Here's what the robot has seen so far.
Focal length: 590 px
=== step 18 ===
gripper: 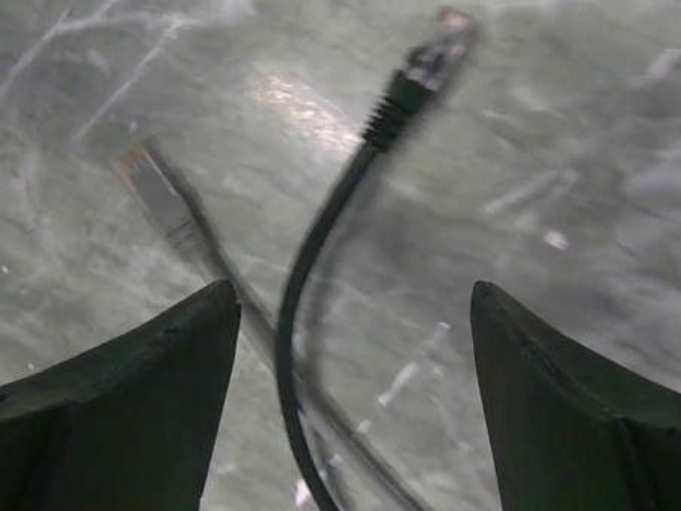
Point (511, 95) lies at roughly 16.4 centimetres from the camera.
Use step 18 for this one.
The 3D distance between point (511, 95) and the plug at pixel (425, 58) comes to 2.7 centimetres.
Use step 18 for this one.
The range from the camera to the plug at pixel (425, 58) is 16.4 centimetres.
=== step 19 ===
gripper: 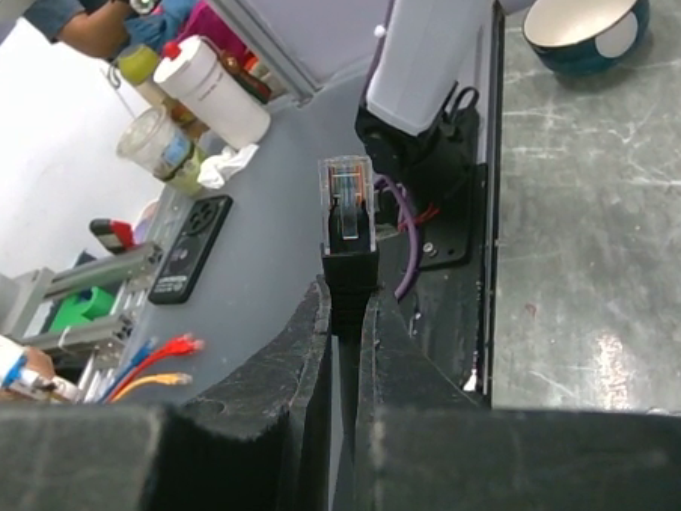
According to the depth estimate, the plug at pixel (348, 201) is 13.5 centimetres from the camera.
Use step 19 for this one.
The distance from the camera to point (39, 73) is 235.0 centimetres.
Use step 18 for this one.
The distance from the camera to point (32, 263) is 23.7 centimetres.
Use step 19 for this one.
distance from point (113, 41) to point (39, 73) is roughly 112.9 centimetres
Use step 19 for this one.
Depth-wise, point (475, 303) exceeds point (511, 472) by 46.7 centimetres.
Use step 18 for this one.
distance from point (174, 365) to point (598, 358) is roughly 7.2 centimetres
